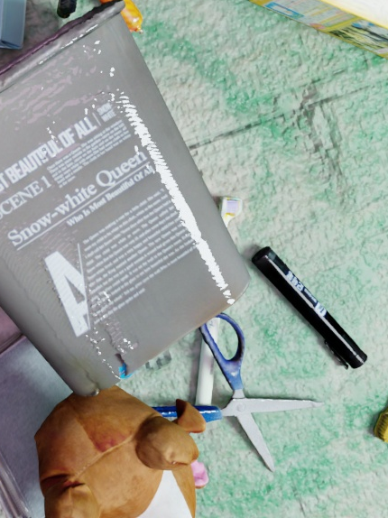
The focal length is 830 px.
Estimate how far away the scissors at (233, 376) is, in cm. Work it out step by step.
Opposite edges: (218, 314), (315, 407)
Actual span across the view ≈ 11.3 cm
Span in the image = √((315 − 218)² + (407 − 314)²) = 134 px
Distance = focal length × actual span / span in the image = 830 × 11.3 / 134 = 70.0 cm
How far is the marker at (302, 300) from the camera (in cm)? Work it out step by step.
Opposite edges: (256, 250), (361, 365)
Actual span across the view ≈ 13.2 cm
Span in the image = √((361 − 256)² + (365 − 250)²) = 156 px
Distance = focal length × actual span / span in the image = 830 × 13.2 / 156 = 70.2 cm
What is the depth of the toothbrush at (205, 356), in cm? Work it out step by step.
Opposite edges: (231, 196), (204, 404)
Actual span across the view ≈ 17.8 cm
Span in the image = √((231 − 204)² + (404 − 196)²) = 210 px
Distance = focal length × actual span / span in the image = 830 × 17.8 / 210 = 70.4 cm
